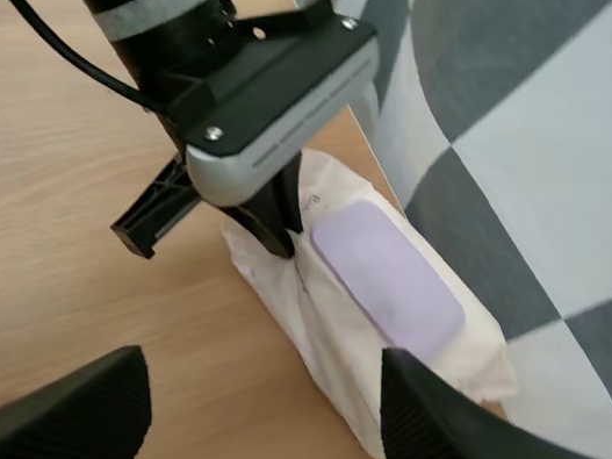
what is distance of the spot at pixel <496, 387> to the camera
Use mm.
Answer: 321 mm
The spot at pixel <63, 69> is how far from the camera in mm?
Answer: 390 mm
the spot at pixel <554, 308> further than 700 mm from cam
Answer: No
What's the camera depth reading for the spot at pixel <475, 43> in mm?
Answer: 349 mm
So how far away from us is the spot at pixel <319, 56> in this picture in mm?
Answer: 202 mm
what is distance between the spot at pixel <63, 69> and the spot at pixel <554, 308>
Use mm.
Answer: 442 mm
